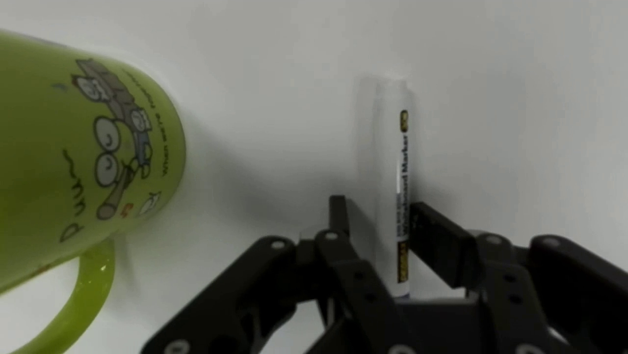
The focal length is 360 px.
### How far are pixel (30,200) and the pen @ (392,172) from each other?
12.7cm

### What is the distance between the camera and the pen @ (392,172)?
16.1cm

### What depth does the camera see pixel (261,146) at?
17.0cm

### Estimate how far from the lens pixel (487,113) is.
15.7cm

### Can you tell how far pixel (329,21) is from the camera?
15.7cm

